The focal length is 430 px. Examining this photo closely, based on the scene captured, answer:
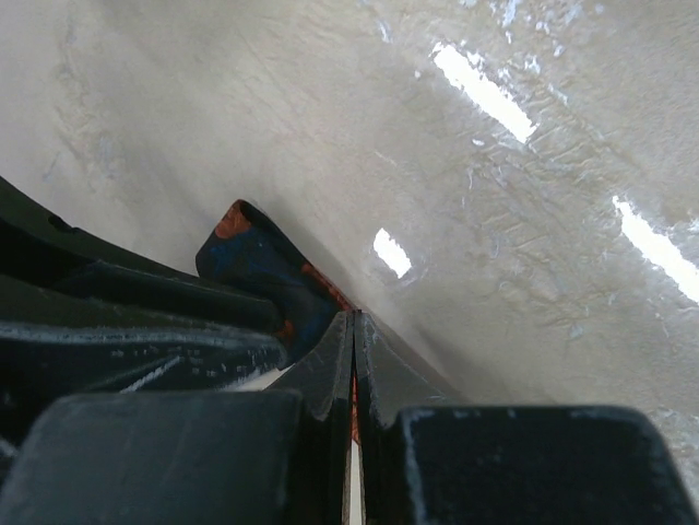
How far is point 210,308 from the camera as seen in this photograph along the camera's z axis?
0.159 meters

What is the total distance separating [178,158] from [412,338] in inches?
5.92

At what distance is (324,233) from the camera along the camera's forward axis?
19.0 centimetres

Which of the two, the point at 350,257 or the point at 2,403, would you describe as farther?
the point at 350,257

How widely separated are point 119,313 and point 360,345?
73 mm

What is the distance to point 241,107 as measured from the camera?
201 mm

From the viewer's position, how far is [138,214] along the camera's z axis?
0.239 m

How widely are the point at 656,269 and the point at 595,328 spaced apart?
0.089 ft

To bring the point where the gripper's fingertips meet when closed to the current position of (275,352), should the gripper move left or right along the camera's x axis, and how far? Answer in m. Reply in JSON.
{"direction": "left", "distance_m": 0.028}

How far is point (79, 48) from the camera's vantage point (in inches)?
9.64

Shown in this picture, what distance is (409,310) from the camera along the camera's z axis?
0.581 ft

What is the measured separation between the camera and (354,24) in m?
0.174

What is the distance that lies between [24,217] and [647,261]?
199 millimetres

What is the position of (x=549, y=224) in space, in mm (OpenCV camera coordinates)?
(68, -16, 151)

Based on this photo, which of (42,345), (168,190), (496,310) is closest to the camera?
(42,345)

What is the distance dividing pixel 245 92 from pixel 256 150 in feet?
0.090

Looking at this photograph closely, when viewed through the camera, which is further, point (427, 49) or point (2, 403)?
point (427, 49)

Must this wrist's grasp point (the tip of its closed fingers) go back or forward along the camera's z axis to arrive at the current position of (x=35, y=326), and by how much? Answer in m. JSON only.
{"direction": "back", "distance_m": 0.043}

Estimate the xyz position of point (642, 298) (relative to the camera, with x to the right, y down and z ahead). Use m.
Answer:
(0.095, 0.010, 0.142)

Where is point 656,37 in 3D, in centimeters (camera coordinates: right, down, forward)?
(9.3, -7.2, 13.3)

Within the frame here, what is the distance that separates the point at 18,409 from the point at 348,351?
0.098 meters

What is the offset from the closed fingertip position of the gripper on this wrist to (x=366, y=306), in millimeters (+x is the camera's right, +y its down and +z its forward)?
(5, -2, 36)

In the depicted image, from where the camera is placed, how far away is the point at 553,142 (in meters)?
0.148

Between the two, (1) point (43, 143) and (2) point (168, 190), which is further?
(1) point (43, 143)

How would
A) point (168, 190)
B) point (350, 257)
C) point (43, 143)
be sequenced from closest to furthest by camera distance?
point (350, 257) → point (168, 190) → point (43, 143)

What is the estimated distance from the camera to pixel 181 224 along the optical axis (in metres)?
0.225

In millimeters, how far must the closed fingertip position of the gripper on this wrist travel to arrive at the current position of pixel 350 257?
43
